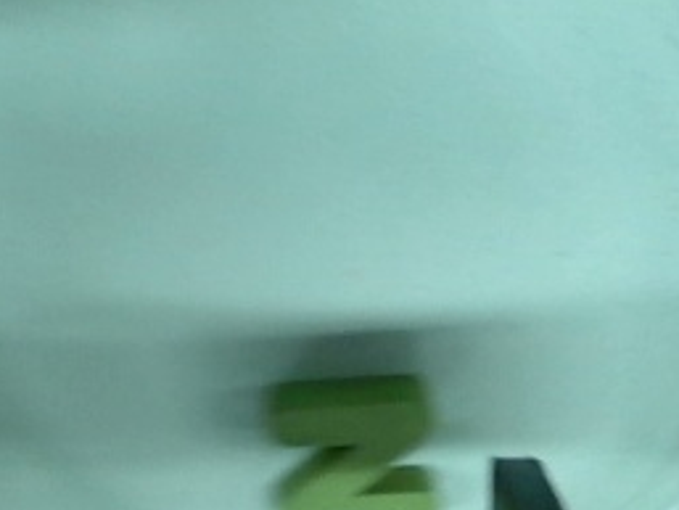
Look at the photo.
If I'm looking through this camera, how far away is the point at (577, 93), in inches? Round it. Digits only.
7
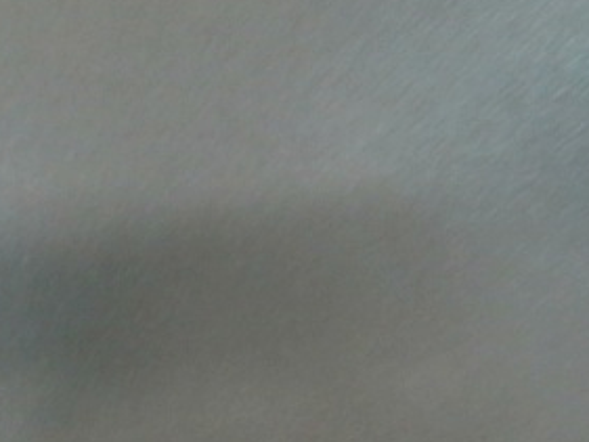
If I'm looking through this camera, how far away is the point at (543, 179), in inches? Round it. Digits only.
6
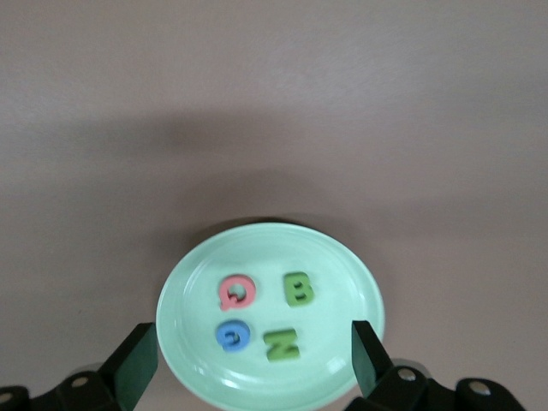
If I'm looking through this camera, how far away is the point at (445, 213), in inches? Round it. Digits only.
11
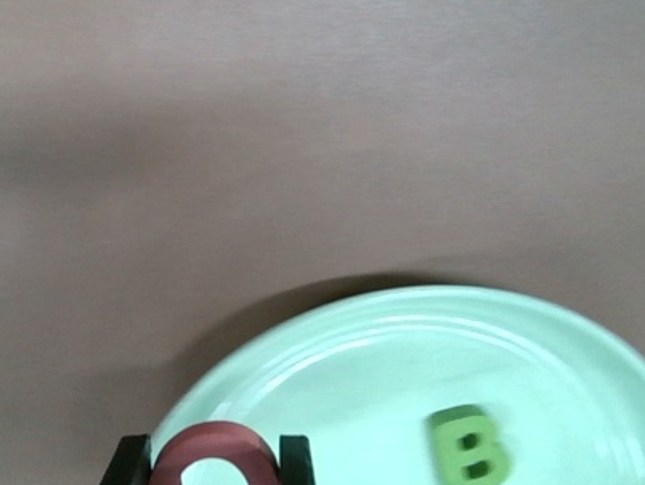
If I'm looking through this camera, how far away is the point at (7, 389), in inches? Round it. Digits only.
8
